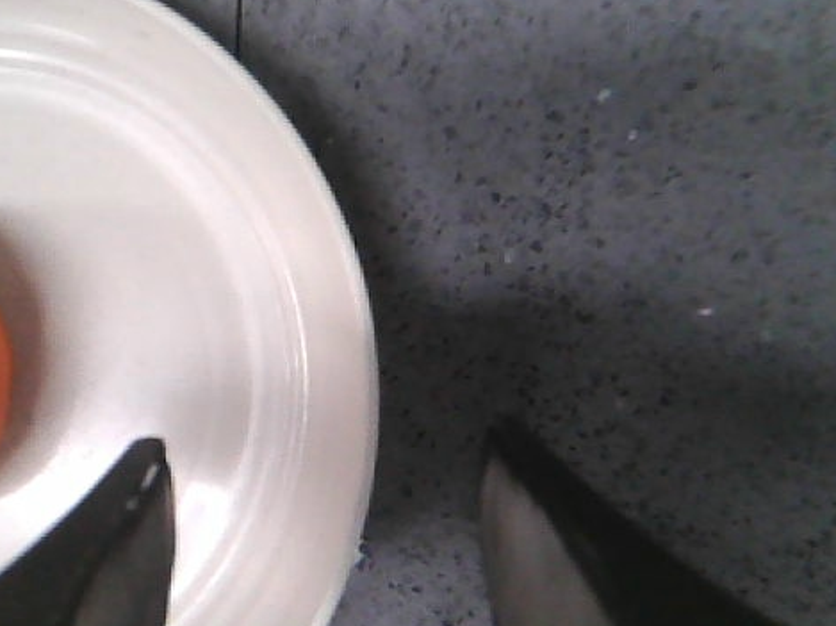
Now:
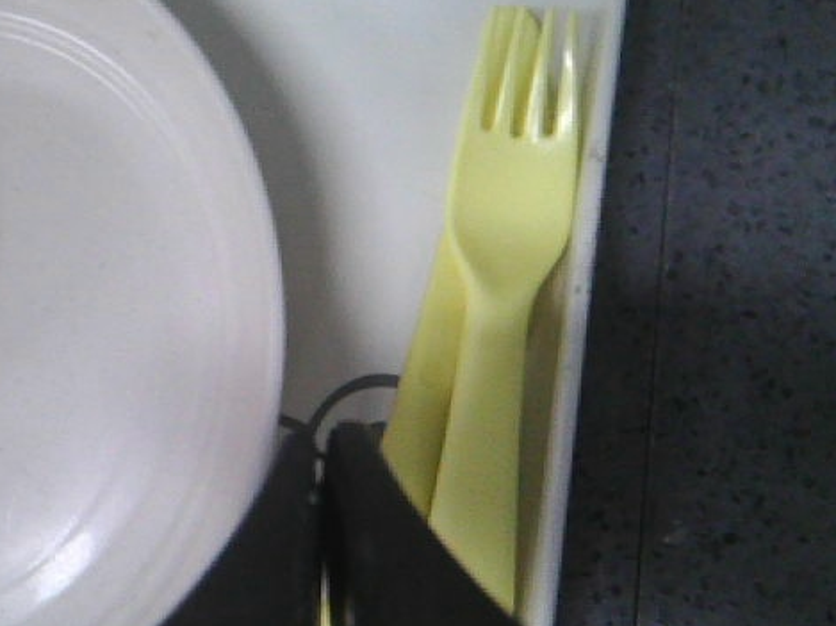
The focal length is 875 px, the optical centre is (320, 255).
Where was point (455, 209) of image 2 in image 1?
out of view
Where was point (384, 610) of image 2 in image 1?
on the gripper
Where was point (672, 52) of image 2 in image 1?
out of view
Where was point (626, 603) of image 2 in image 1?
out of view
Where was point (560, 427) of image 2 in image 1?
out of view
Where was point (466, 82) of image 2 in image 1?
out of view
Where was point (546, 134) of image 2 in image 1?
out of view
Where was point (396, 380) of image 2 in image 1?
out of view
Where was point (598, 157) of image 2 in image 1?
out of view
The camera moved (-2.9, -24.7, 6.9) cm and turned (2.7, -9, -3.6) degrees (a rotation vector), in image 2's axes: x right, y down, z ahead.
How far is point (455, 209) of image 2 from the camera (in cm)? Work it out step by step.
In image 1: out of view, so can't triangulate
Estimated depth ≈ 17.4 cm
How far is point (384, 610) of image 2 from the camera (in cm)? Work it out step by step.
In image 1: it moves with the camera, so can't triangulate
Estimated depth ≈ 7.3 cm
